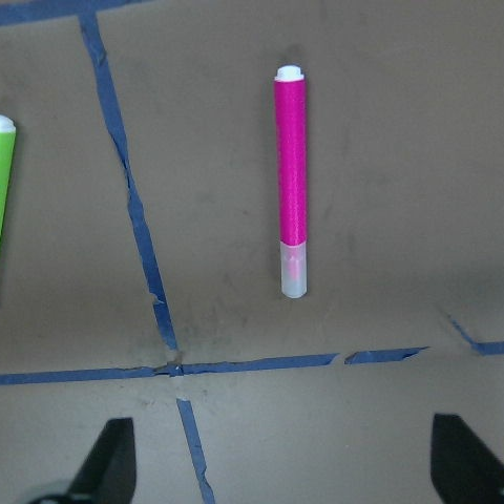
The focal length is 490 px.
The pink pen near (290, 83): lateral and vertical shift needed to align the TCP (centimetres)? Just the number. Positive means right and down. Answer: (1.1, -13.6)
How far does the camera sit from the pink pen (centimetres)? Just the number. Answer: 24.7
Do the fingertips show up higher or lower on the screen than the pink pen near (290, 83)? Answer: lower
